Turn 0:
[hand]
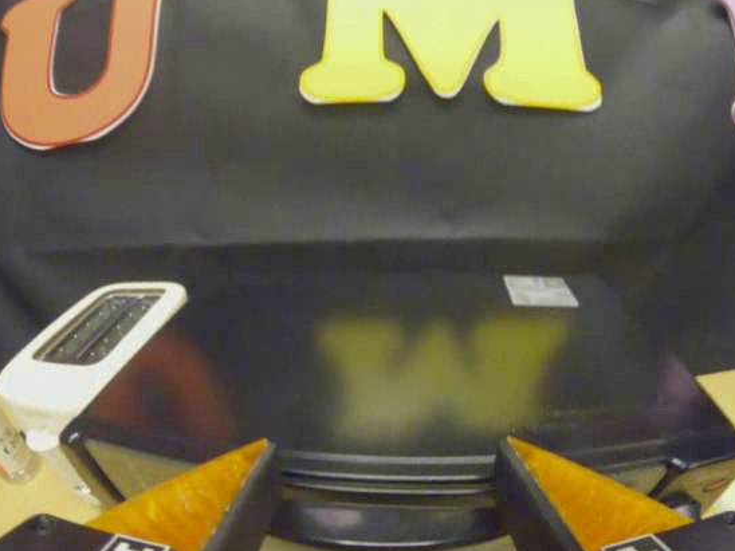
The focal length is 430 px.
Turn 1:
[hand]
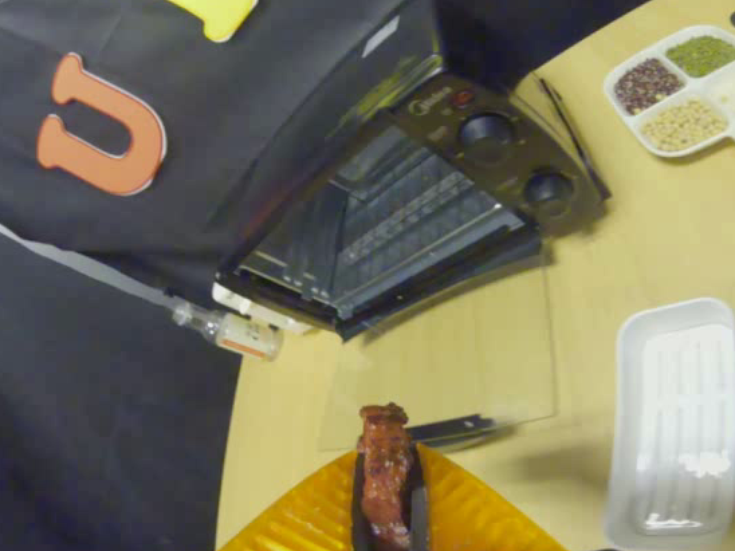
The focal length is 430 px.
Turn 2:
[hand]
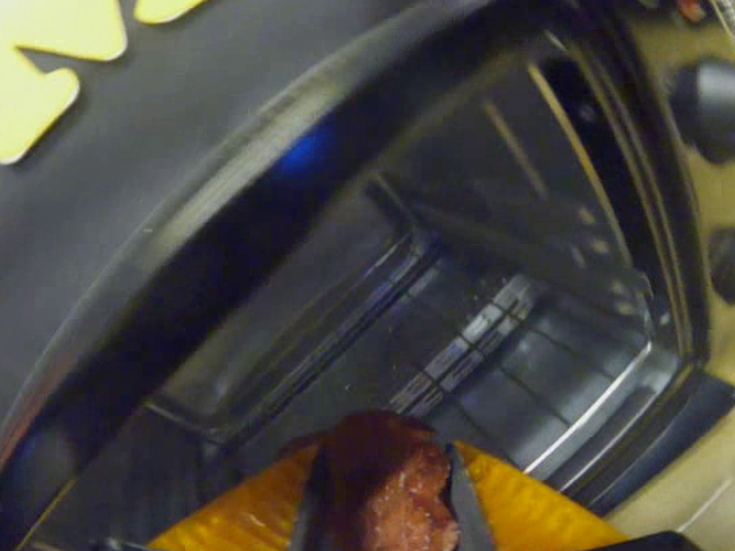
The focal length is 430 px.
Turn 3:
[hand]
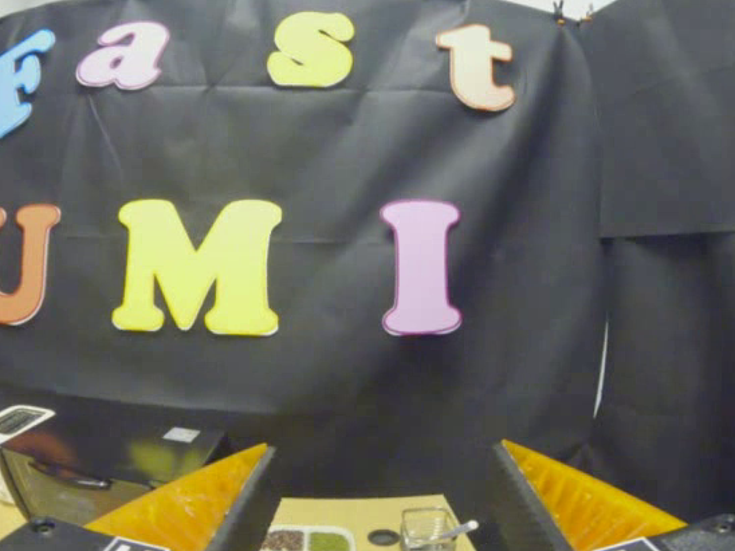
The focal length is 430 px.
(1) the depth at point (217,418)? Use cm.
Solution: Around 80.2 centimetres
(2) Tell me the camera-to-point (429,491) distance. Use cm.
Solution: Around 82.8 centimetres
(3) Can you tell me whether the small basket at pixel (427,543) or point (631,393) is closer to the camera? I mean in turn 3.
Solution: The small basket at pixel (427,543)
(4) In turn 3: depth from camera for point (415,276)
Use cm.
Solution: Around 85.8 centimetres
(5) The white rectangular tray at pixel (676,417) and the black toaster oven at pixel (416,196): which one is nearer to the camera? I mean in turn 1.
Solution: The white rectangular tray
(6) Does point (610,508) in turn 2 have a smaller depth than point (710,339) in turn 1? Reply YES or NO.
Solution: YES
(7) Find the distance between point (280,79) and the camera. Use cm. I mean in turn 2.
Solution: Around 39.8 centimetres
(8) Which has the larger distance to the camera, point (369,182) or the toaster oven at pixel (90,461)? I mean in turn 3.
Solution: Point (369,182)
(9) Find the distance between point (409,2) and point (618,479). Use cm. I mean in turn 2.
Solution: Around 55.2 centimetres
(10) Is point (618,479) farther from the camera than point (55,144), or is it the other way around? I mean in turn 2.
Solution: Point (55,144)
